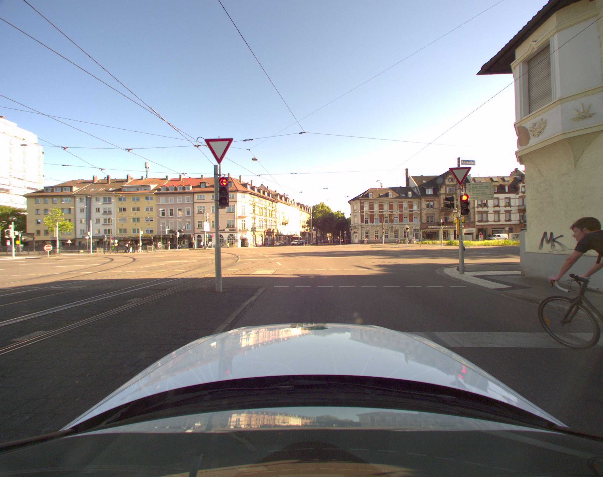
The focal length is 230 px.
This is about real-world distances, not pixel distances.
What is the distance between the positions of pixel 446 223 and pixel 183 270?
60.6 metres

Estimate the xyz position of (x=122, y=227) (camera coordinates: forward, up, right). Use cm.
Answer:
(5847, 240, -4734)

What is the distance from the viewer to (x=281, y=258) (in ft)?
53.9

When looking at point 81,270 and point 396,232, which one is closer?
point 81,270

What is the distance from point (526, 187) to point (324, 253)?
48.2ft

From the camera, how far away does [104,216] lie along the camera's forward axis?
58.6 m

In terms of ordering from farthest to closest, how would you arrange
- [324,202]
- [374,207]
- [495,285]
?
[324,202] → [374,207] → [495,285]

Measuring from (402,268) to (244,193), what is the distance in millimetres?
53859

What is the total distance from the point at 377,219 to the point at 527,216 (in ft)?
169

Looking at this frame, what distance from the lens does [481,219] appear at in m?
57.2

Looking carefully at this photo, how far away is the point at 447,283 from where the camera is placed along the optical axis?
7.27 metres

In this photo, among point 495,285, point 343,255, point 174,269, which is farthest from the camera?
point 343,255

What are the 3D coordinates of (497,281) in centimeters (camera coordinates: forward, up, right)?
(731, -141, 623)

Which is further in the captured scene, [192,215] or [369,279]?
[192,215]

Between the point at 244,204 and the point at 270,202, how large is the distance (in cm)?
1451

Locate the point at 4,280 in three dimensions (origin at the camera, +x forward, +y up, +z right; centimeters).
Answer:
(938, -178, -1254)

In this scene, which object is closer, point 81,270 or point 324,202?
point 81,270

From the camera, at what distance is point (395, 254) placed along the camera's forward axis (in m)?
18.6

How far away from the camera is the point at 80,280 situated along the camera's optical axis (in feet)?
28.8

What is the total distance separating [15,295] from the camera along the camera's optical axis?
20.6 feet

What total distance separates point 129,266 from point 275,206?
63.6 metres

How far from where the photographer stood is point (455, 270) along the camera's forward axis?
9.87 m

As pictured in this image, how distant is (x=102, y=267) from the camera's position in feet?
42.6
